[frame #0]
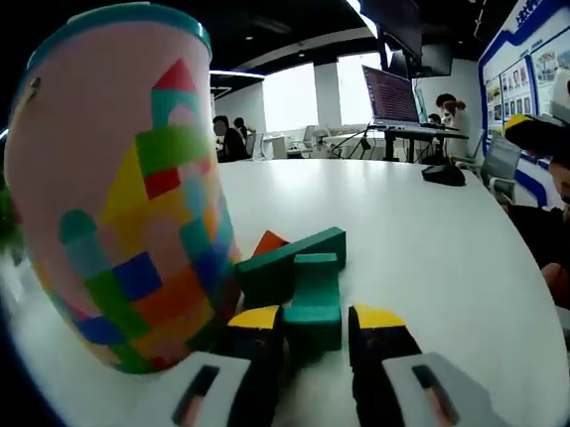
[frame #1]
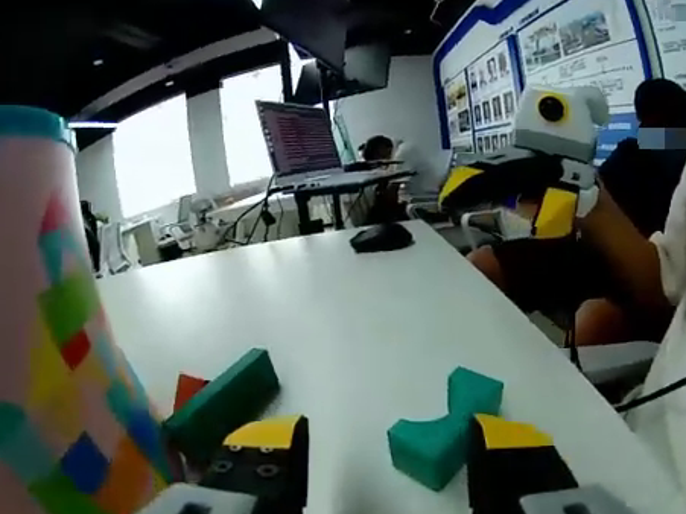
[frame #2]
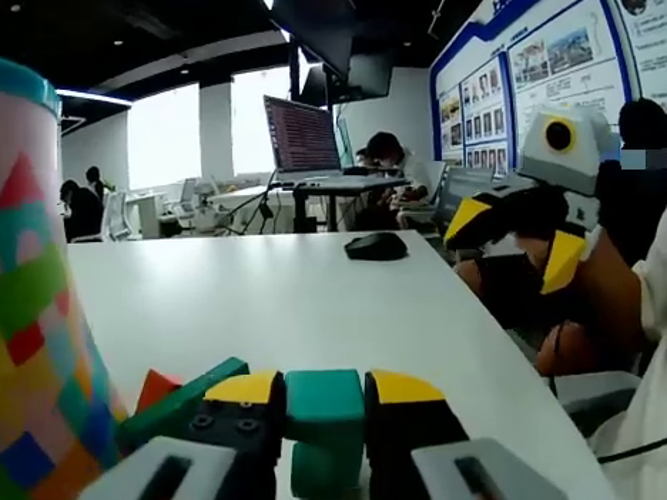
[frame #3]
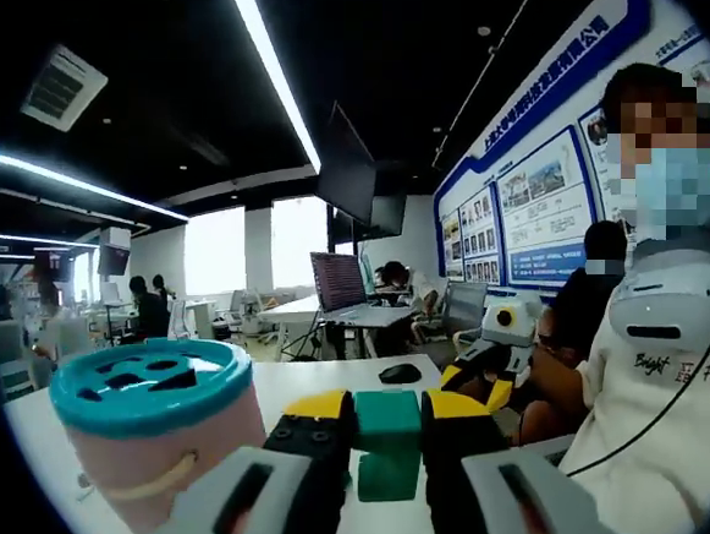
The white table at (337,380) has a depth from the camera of 24 inches.
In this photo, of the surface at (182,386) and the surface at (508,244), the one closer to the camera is the surface at (182,386).
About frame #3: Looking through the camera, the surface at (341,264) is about 42 inches away.
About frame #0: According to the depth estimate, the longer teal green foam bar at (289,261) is 6 inches from the camera.
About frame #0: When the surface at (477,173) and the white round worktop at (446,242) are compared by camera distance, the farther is the surface at (477,173).
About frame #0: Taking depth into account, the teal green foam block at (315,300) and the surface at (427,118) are 57 inches apart.
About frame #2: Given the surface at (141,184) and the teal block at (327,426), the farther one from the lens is the surface at (141,184).
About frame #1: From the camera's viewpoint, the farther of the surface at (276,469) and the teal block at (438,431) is the teal block at (438,431).
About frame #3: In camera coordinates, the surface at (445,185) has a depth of 150 inches.
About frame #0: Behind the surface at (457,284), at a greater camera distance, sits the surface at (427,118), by 36 inches.
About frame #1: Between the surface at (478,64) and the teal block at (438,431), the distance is 130 inches.
